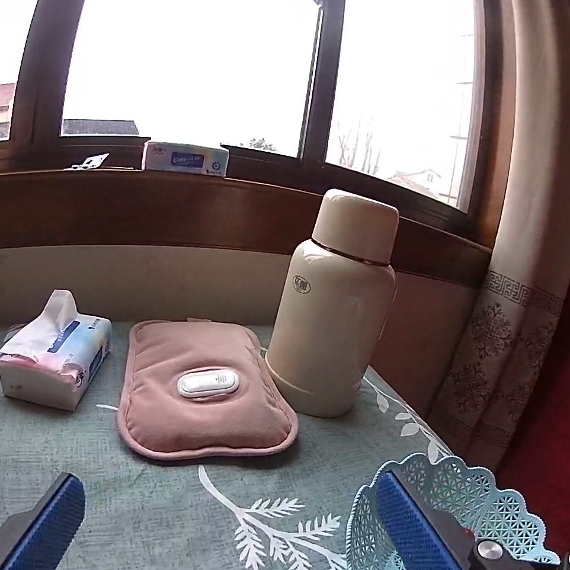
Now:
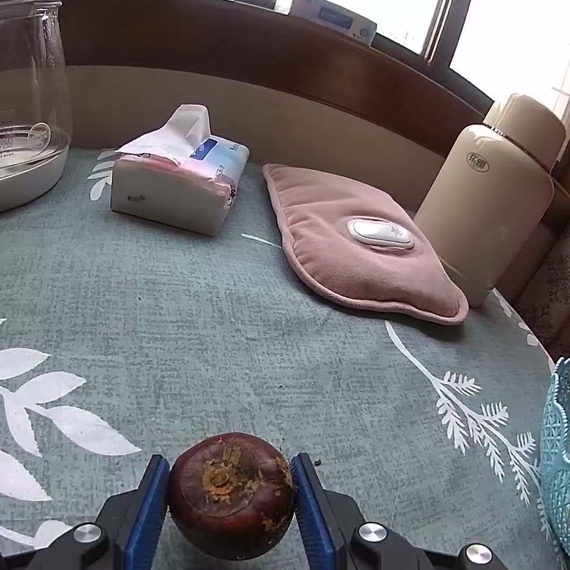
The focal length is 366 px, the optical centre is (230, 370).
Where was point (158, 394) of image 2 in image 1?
hidden
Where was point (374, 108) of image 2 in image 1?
[240, 236]
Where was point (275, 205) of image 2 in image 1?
[127, 371]
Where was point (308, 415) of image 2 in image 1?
[106, 550]
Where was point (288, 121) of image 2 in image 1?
[162, 271]
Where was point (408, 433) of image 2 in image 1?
[196, 559]
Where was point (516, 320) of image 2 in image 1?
[394, 412]
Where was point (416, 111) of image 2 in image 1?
[284, 225]
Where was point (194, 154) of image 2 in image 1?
[51, 347]
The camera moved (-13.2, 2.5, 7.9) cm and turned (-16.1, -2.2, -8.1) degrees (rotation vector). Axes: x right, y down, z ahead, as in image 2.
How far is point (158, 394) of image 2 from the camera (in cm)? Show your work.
Same point in image 1: hidden, so can't triangulate
Depth by eye ≈ 16.7 cm
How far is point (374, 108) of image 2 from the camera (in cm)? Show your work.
Same point in image 1: (240, 236)
Lens distortion: too large to triangulate
Depth by eye ≈ 40.1 cm
